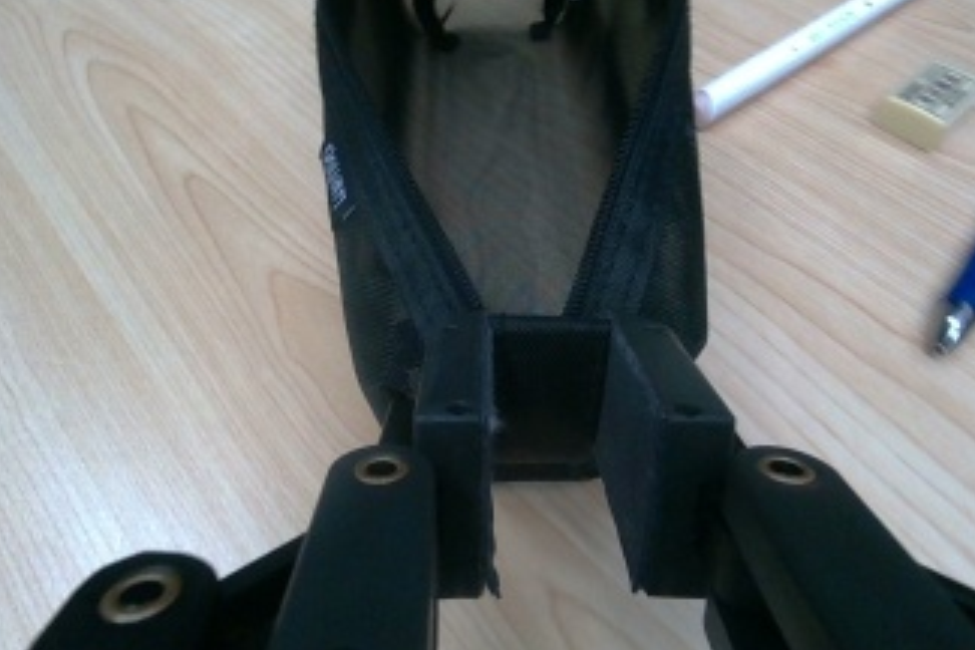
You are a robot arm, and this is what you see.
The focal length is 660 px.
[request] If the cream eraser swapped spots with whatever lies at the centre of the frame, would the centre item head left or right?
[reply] right
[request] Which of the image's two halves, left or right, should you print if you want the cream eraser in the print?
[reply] right
